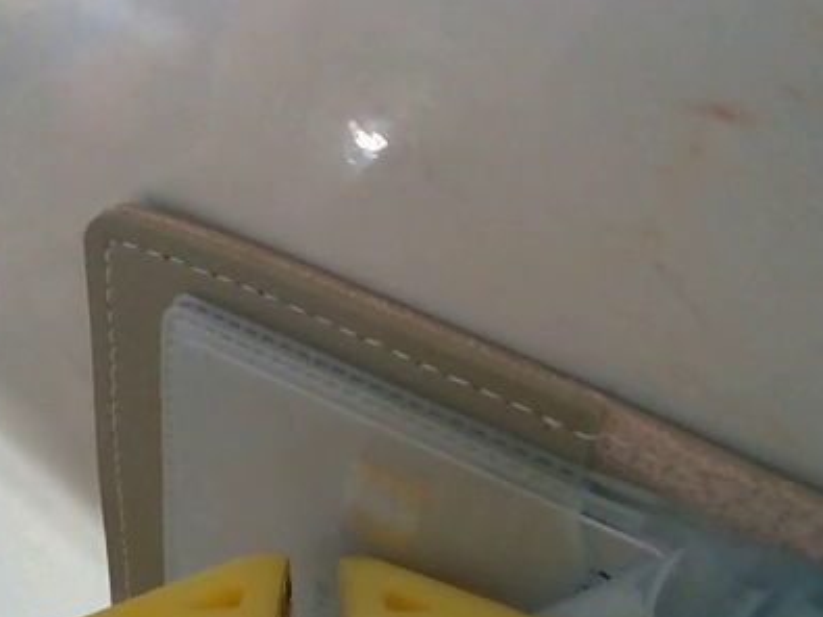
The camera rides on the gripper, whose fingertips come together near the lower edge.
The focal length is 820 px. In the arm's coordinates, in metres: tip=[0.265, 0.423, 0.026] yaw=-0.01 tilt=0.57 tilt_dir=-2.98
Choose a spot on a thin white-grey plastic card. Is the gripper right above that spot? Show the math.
Thin white-grey plastic card: at (348, 465)
Going straight down, the gripper lands at: (346, 549)
Offset right in the image ≈ 0.000 m
Offset up in the image ≈ 0.014 m
Image right, in the arm's axes = (cos(yaw), sin(yaw)) = (cos(-0.01), sin(-0.01)) = (1.000, -0.010)
Image up, in the arm's axes = (-sin(yaw), cos(yaw)) = (0.010, 1.000)
Move = offset right × image right + offset up × image up = 0.000 × (1.000, -0.010) + 0.014 × (0.010, 1.000) = (0.000, 0.014) m
Goal = tip + move = (0.265, 0.423) + (0.000, 0.014) = (0.265, 0.437) m
Distance to move = √(0.000² + 0.014²) = 0.014 m
Lined up (within 0.02 m)? 0.014 < 0.02, so yes
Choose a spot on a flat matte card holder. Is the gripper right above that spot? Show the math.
Flat matte card holder: at (130, 403)
Going straight down, the gripper lands at: (346, 549)
Offset right in the image ≈ -0.035 m
Offset up in the image ≈ 0.007 m
Image right, in the arm's axes = (cos(yaw), sin(yaw)) = (cos(-0.01), sin(-0.01)) = (1.000, -0.010)
Image up, in the arm's axes = (-sin(yaw), cos(yaw)) = (0.010, 1.000)
Move = offset right × image right + offset up × image up = -0.035 × (1.000, -0.010) + 0.007 × (0.010, 1.000) = (-0.035, 0.007) m
Goal = tip + move = (0.265, 0.423) + (-0.035, 0.007) = (0.230, 0.430) m
Distance to move = √((-0.035)² + 0.007²) = 0.036 m
Lined up (within 0.02 m)? 0.036 ≥ 0.02, so no
